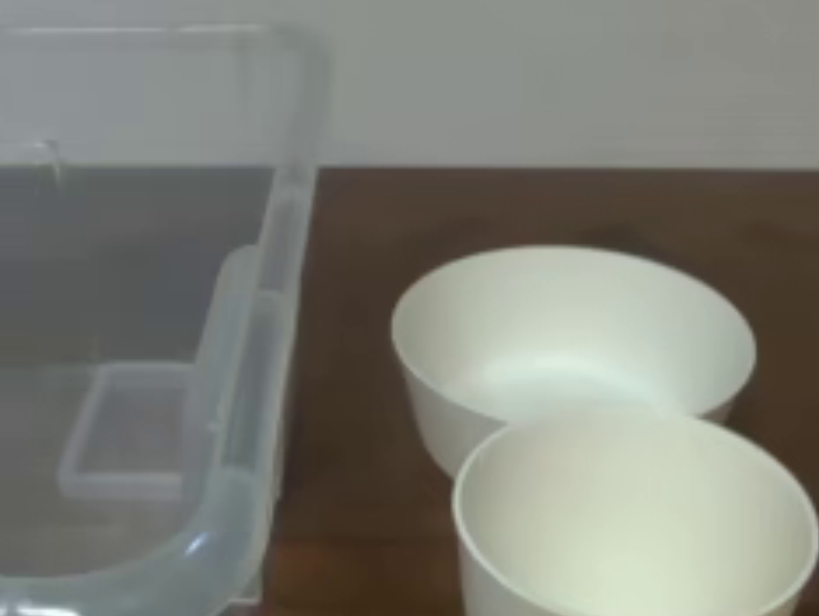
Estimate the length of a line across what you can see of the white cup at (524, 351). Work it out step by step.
Real size: about 11.6 cm
Opposite edges: (408, 376), (737, 308)
Size in the image = sqrt((737 - 408)^2 + (376 - 308)^2) = 336 px
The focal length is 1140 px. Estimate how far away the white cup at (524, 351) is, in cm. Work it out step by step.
Distance = focal length * real size / size in the image = 1140 * 11.6 / 336 = 39.4 cm
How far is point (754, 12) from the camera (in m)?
0.561
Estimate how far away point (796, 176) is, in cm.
59.8
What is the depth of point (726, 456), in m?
0.267
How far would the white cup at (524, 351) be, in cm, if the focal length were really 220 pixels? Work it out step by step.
Distance = focal length * real size / size in the image = 220 * 11.6 / 336 = 7.6 cm
